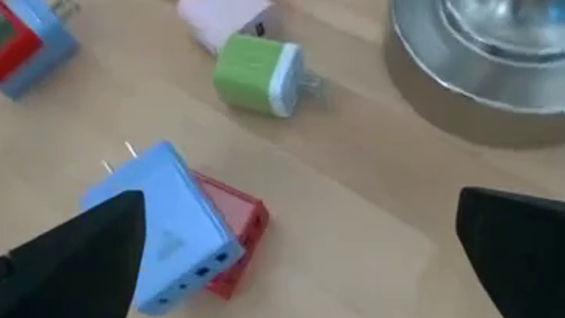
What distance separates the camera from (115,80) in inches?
11.81

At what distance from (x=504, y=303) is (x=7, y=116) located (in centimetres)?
29.7

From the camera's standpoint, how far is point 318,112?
0.271 m

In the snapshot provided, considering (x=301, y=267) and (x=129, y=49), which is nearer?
(x=301, y=267)

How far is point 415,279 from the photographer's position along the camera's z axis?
230mm

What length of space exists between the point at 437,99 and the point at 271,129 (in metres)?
0.085

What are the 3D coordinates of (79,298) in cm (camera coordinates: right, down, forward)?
(-3.0, 2.1, 7.5)

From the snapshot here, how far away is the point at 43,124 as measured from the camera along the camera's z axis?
29.4 centimetres

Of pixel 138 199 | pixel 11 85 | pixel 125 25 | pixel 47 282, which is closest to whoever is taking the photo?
pixel 47 282

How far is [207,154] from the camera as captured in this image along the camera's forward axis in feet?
0.887

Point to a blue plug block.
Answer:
[172, 231]

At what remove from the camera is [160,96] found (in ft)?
0.952

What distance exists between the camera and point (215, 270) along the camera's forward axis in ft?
0.669

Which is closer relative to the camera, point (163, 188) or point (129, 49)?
point (163, 188)

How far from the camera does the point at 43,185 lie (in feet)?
0.909

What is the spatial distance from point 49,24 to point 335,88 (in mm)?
172

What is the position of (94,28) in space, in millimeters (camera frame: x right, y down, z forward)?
(-122, -84, 319)

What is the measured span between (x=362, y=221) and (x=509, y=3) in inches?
4.67
